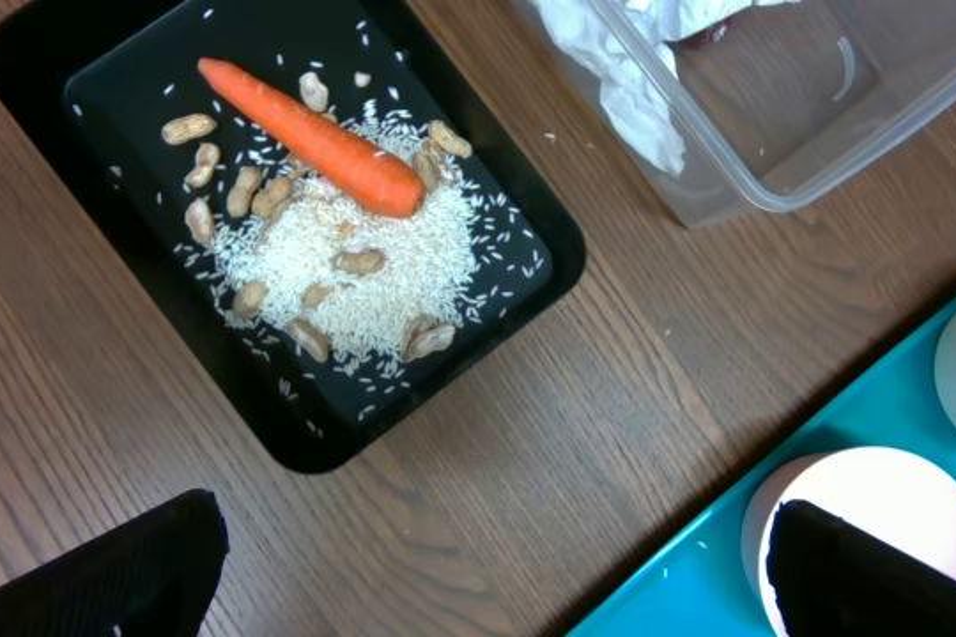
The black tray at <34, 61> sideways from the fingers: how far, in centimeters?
left by 24.1cm
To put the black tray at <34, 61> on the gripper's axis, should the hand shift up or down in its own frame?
up
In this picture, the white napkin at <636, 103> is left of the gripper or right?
right
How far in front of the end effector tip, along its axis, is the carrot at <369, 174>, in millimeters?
about 219mm
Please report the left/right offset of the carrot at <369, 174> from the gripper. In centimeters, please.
left by 6.5cm
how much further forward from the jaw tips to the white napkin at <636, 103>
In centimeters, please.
about 26.6cm
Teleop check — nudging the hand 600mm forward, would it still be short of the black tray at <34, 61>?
no
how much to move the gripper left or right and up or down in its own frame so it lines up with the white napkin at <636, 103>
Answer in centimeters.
right by 7.6cm / up by 4.0cm
